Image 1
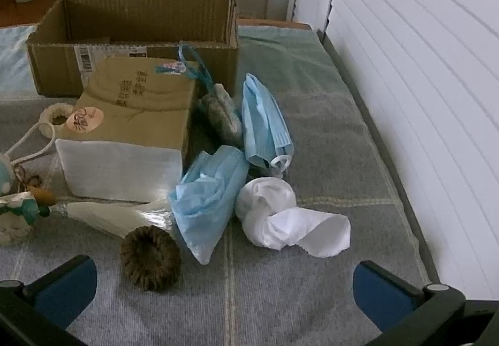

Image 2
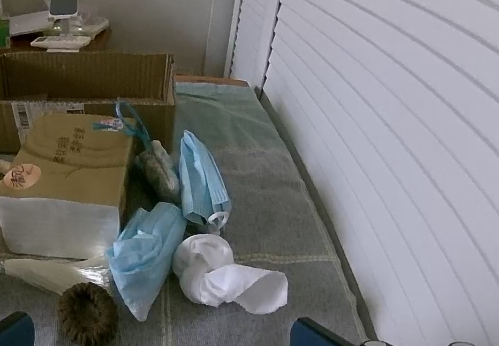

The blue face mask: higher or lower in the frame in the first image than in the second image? Higher.
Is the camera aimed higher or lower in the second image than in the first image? Higher.
